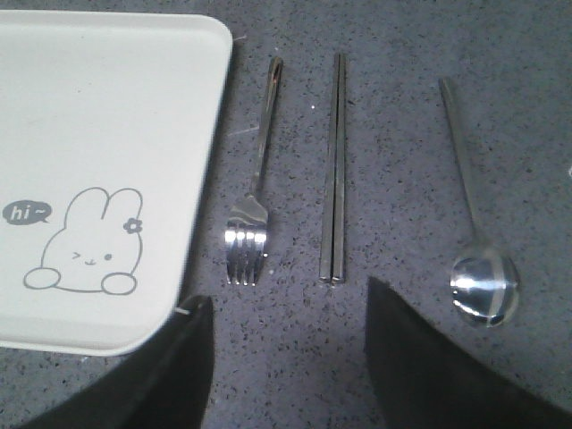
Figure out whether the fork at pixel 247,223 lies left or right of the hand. left
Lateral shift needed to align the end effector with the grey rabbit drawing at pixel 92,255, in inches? left 5
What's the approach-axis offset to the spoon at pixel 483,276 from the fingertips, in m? 0.12
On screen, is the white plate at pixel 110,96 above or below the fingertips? above
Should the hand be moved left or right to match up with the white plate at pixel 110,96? left
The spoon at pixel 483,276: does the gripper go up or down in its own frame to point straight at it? down
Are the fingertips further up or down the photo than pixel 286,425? up
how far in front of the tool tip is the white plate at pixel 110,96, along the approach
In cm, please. 24
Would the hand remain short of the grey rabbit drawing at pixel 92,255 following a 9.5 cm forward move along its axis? yes
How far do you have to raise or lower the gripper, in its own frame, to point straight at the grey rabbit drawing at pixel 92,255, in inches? down 2
